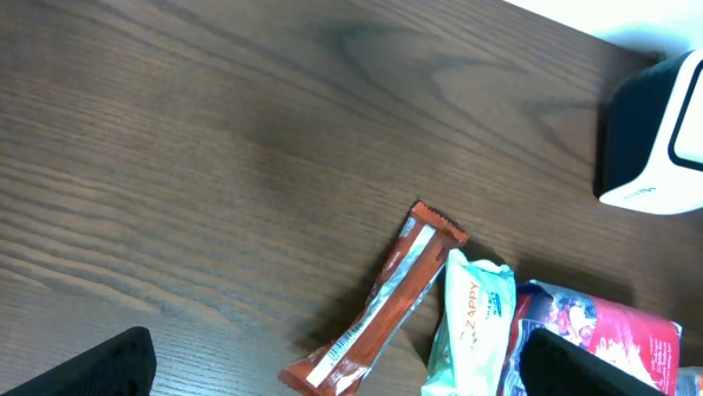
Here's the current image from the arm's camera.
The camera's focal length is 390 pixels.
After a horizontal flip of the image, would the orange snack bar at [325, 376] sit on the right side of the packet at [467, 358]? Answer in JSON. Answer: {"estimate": "yes"}
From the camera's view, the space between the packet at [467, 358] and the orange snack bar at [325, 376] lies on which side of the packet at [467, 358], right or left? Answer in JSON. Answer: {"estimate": "left"}
